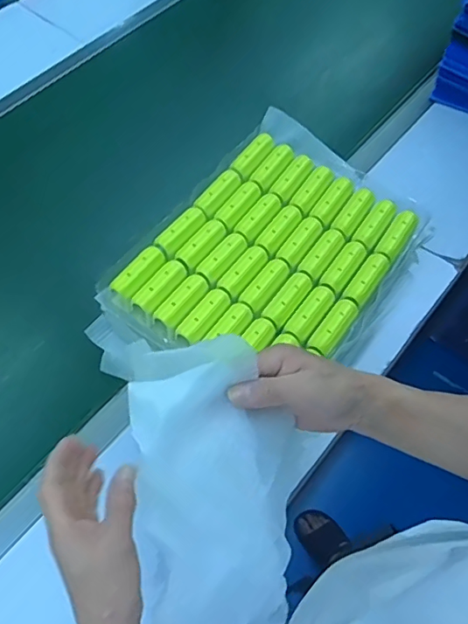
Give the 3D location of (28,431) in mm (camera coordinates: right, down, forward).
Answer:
(-314, 182, 781)

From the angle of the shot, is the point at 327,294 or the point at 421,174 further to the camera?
the point at 421,174

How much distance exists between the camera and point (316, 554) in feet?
4.481

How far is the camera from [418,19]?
1072mm

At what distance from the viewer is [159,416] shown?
344 millimetres

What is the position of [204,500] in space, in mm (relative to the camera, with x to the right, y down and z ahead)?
(-21, 132, 357)

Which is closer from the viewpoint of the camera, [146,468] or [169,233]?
[146,468]

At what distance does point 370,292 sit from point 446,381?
122.0 centimetres

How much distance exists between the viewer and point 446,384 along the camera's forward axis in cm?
168.6

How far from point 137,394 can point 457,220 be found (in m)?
1.256

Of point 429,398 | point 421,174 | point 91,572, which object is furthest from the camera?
point 421,174

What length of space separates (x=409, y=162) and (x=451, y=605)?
1.205m

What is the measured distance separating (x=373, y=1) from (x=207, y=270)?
91.1 centimetres

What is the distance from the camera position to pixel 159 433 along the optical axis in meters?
0.344

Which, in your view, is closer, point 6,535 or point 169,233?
point 169,233

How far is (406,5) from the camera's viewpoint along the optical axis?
107.2 cm

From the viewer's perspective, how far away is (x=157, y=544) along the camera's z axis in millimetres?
370

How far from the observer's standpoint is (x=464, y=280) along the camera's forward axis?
1.422 metres

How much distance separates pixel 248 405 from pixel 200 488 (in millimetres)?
74

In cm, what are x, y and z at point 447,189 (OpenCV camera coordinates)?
(54.8, -31.5, 133.0)

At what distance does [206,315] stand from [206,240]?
0.109m

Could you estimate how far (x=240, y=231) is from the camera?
0.656 meters

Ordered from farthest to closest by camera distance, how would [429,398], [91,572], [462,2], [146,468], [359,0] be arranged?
[359,0] > [462,2] > [429,398] > [91,572] > [146,468]
